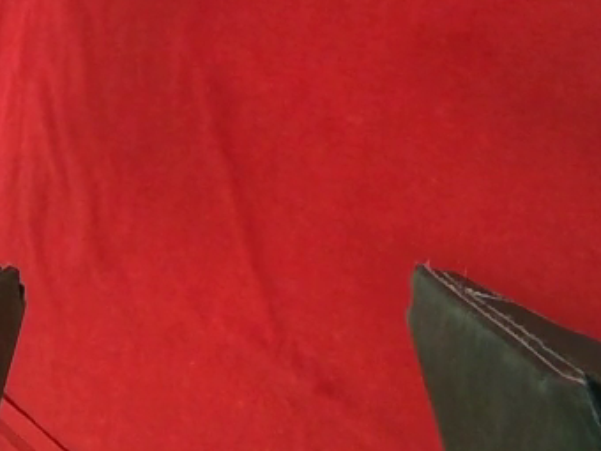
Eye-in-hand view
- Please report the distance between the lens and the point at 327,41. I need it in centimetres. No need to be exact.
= 25
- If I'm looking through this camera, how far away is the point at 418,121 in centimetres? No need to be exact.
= 24
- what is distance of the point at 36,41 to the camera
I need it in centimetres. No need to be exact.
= 37
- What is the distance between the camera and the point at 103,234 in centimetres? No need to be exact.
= 35
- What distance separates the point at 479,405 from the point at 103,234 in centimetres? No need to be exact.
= 27
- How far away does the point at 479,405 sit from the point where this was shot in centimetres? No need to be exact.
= 11
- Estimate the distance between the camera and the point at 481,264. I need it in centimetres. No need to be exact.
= 23
